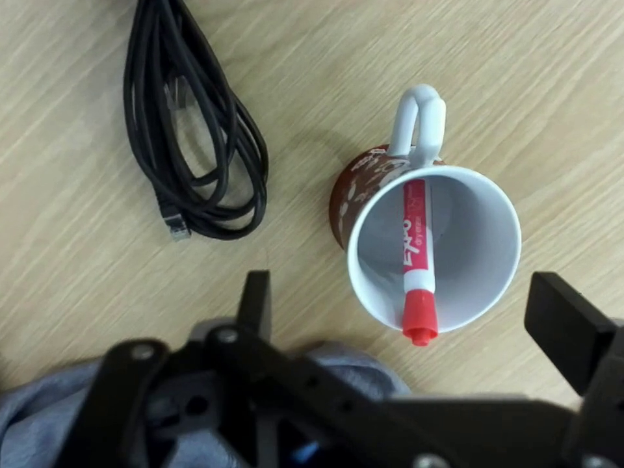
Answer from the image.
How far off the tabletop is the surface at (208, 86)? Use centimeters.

5.2

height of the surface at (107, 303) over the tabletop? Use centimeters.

0.0

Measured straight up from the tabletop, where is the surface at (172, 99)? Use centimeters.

2.8

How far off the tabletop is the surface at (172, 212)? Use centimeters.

2.3

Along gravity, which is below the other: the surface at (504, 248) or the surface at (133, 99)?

surface at (133, 99)

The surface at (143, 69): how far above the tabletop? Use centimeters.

4.2

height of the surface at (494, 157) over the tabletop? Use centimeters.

0.0

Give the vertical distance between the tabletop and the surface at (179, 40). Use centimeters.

5.9

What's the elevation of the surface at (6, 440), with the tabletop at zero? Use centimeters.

5.5

